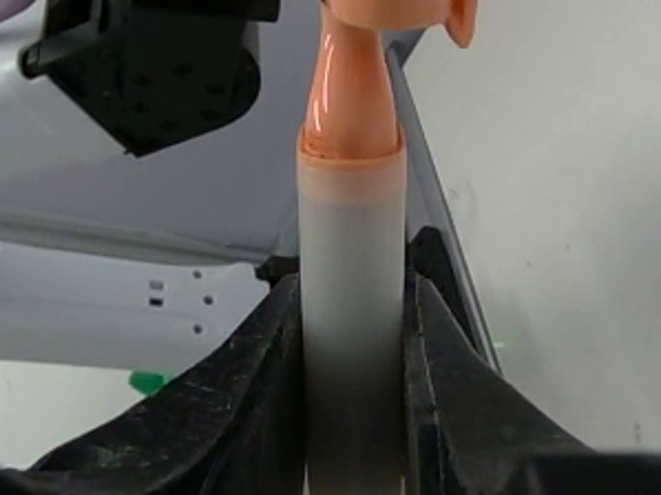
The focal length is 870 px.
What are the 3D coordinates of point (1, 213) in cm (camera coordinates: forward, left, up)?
(76.2, 28.1, 3.1)

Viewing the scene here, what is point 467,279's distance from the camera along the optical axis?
23.64 inches

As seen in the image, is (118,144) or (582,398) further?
(582,398)

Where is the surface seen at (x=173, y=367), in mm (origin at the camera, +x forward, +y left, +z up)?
(494, 86, -66)

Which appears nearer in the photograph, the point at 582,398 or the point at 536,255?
the point at 582,398

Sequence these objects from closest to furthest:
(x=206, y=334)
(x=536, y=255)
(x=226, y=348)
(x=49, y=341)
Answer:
(x=226, y=348) < (x=49, y=341) < (x=206, y=334) < (x=536, y=255)

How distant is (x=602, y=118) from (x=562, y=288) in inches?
4.05

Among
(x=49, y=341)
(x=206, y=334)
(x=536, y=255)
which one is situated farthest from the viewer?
(x=536, y=255)

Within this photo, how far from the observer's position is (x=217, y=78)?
286 millimetres

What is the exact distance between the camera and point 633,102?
1.557 ft

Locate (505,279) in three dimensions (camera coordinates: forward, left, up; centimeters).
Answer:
(56.2, -11.4, -2.0)

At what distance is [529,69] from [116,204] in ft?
1.458

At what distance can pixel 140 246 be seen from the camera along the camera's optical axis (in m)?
0.866

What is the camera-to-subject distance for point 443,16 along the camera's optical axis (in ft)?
0.328

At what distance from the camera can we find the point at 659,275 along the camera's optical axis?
440 mm

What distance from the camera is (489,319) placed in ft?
1.873

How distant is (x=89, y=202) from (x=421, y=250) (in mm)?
363

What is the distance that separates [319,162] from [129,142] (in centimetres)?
22.1

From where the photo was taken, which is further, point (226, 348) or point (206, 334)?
point (206, 334)

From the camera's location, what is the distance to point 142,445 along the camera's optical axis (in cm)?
7.9

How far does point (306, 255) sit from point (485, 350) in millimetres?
464

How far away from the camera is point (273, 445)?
0.088 meters

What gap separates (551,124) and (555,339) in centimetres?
13.5
